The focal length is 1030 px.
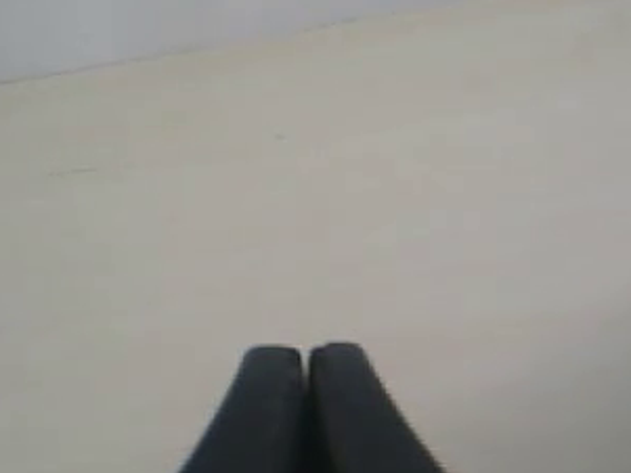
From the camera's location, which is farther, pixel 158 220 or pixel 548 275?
pixel 158 220

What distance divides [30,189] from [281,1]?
224 mm

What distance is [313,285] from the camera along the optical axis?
463 millimetres

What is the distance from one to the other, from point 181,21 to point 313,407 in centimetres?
60.9

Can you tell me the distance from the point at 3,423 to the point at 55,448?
30mm

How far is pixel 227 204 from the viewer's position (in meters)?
0.531

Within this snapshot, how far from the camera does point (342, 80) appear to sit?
0.632 metres

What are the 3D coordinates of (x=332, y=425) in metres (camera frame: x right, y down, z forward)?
(0.002, 0.018, 0.099)

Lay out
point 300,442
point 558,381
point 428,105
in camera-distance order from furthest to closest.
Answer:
point 428,105, point 558,381, point 300,442

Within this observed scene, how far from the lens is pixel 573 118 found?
1.818 ft

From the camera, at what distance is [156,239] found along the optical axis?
0.512m

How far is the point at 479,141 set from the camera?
1.796 ft

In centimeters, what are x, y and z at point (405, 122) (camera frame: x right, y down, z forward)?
(5.1, -6.4, 57.6)

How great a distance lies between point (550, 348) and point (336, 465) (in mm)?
330

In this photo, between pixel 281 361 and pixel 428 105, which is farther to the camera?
pixel 428 105

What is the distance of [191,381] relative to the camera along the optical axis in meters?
0.424

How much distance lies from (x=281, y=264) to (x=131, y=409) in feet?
0.337

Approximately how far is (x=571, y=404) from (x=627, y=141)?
192 mm

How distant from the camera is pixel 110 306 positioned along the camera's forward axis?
1.542 ft

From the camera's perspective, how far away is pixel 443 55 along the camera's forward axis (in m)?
0.641

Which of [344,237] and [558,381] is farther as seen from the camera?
[344,237]

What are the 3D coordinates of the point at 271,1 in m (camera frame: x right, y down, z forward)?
(-0.030, -0.159, 0.685)

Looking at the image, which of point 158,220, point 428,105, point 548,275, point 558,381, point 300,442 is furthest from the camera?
point 428,105
